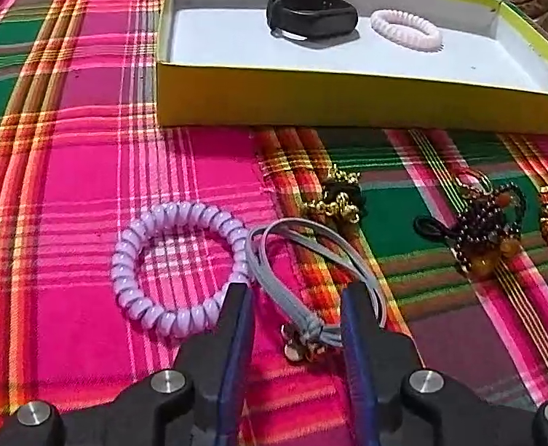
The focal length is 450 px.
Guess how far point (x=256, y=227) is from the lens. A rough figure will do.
about 6 inches
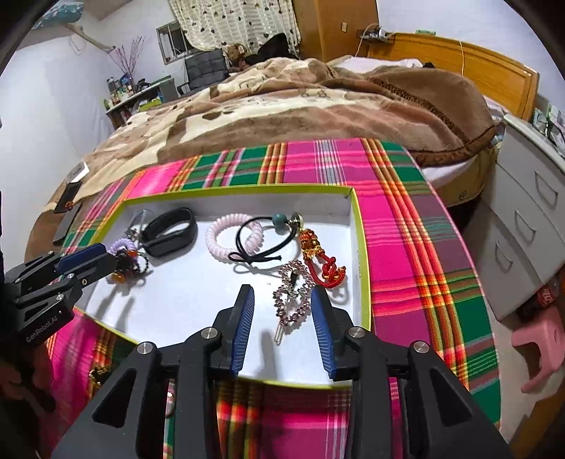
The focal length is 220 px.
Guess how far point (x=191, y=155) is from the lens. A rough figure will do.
about 19 inches
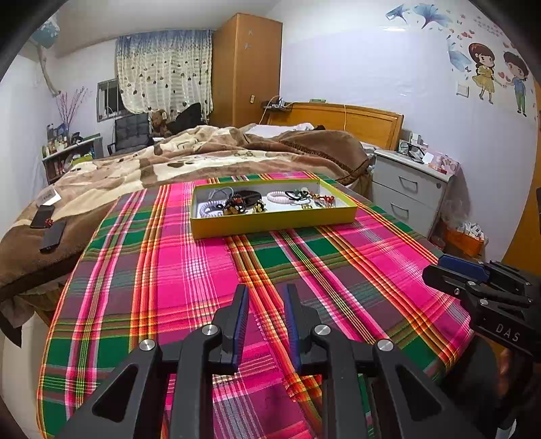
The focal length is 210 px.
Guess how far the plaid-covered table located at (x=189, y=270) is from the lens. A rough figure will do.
about 9 inches
